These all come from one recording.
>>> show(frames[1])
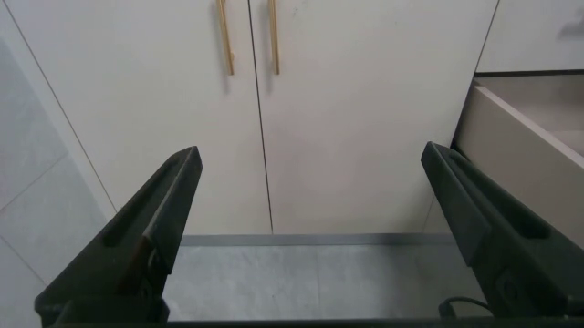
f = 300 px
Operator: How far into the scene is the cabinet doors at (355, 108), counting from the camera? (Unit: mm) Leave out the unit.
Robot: 613
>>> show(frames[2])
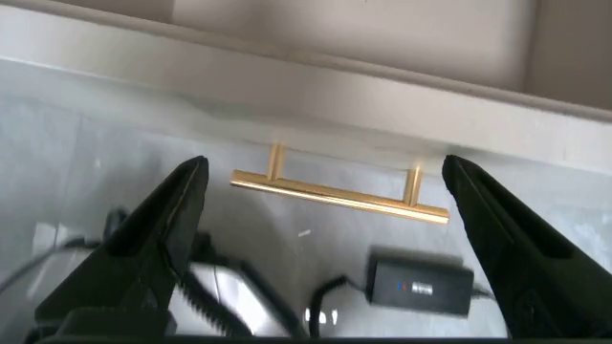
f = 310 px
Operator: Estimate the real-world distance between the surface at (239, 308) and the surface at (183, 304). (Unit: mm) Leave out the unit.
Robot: 64
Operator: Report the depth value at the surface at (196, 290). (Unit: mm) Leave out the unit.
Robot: 359
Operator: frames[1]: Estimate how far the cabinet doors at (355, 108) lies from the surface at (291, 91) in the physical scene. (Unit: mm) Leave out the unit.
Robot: 137
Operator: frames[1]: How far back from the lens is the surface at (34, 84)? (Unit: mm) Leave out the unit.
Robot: 568
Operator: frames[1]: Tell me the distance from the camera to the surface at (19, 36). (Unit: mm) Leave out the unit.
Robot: 517
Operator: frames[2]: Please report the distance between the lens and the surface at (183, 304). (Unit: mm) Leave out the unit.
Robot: 360
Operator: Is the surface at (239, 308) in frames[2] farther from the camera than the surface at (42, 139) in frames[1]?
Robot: No
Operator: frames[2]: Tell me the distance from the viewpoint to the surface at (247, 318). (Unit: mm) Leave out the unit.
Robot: 369
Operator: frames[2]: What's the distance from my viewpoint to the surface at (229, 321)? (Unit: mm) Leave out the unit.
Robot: 358
